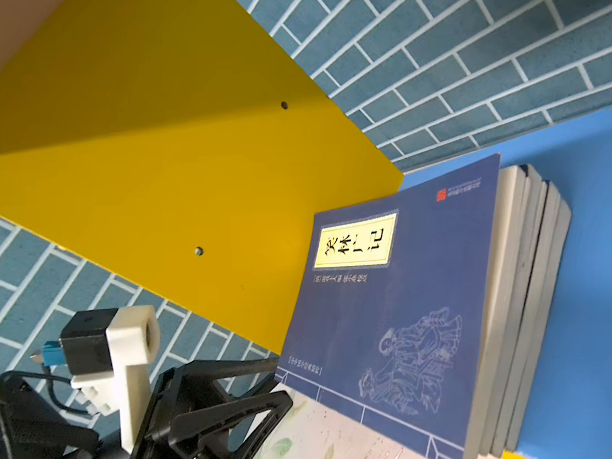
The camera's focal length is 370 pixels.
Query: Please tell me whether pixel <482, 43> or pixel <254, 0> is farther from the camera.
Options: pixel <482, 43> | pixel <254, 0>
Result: pixel <254, 0>
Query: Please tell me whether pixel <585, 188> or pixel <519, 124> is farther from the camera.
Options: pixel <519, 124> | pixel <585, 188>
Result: pixel <519, 124>
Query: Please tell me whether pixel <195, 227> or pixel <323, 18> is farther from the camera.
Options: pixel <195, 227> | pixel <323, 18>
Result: pixel <323, 18>
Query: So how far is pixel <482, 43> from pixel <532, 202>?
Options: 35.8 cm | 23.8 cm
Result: 35.8 cm
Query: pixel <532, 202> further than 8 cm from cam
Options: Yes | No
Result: Yes
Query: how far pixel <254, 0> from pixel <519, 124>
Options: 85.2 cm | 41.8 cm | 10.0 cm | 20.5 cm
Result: 41.8 cm
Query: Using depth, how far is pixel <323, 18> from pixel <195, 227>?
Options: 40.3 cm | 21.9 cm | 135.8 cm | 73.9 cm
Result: 40.3 cm
